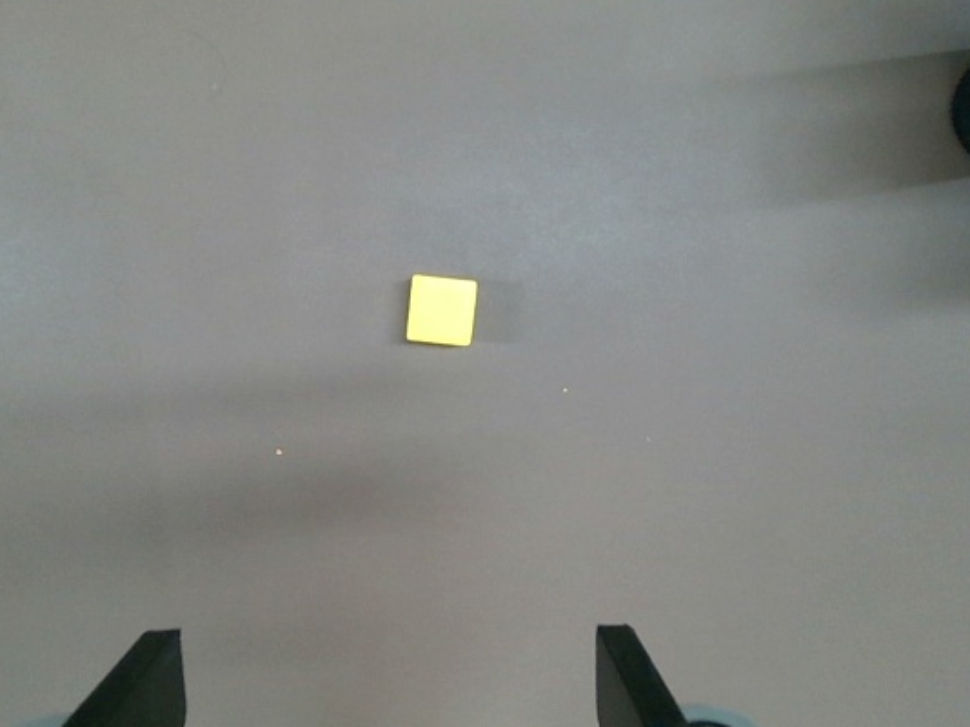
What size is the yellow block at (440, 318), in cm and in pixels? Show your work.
Physical size ~ 4.9 cm
Edges: (438, 344), (445, 279)
Size in the image = sqrt((445 - 438)**2 + (344 - 279)**2) = 65 px
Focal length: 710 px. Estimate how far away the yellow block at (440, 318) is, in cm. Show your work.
Distance = focal length * physical size / size in the image = 710 * 4.9 / 65 = 53.5 cm
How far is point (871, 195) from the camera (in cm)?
55.9
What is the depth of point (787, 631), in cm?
61.2
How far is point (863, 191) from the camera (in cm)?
55.9
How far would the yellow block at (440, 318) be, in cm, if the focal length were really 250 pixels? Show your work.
Distance = focal length * physical size / size in the image = 250 * 4.9 / 65 = 18.8 cm
